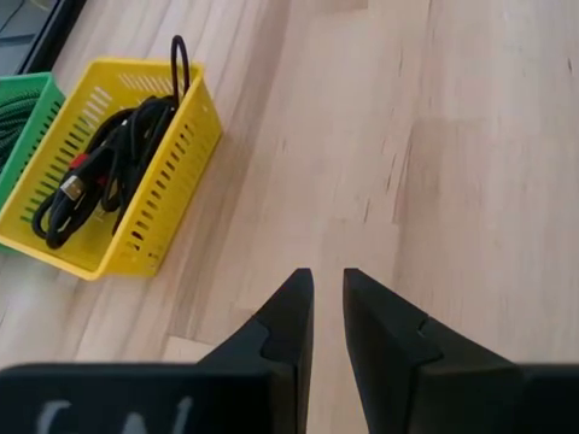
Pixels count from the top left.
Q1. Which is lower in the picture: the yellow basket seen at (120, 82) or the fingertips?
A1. the fingertips

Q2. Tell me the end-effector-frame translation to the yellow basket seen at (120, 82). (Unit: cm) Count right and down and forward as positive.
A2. -14.7, -5.3, +22.6

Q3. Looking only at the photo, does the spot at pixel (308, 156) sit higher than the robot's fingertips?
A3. yes

